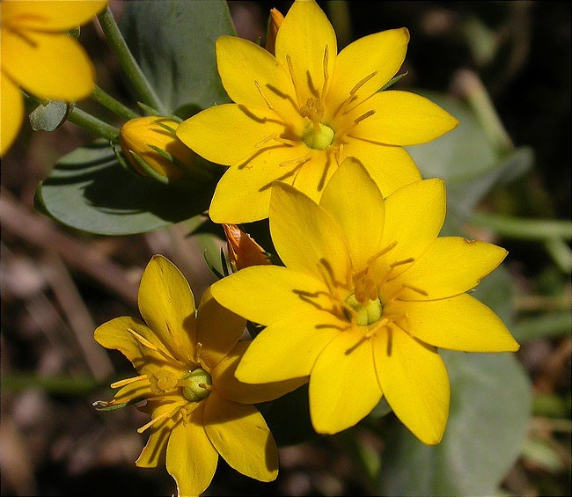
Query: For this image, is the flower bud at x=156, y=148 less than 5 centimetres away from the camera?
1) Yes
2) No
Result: 2
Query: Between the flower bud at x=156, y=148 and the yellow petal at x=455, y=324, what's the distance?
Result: 2.5 centimetres
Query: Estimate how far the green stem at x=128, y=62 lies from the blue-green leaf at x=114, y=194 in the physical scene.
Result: 1.1 centimetres
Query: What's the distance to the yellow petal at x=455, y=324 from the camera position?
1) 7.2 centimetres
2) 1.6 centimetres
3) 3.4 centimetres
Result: 1
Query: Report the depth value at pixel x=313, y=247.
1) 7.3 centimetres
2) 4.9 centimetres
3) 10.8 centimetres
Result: 1
